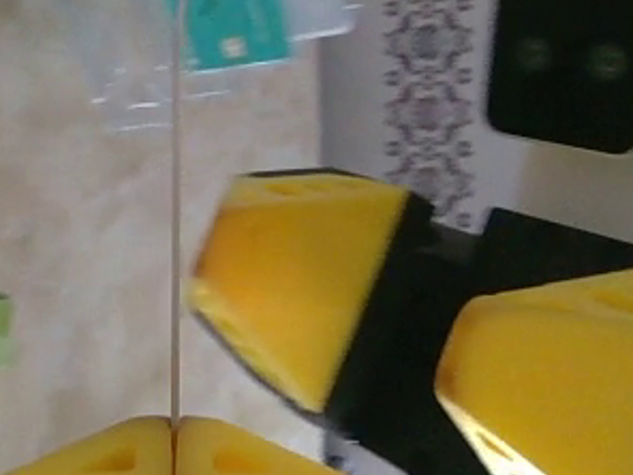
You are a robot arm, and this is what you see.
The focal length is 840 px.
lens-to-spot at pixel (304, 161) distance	65.3 cm.
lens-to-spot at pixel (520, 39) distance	21.4 cm.
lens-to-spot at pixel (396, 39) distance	72.2 cm.
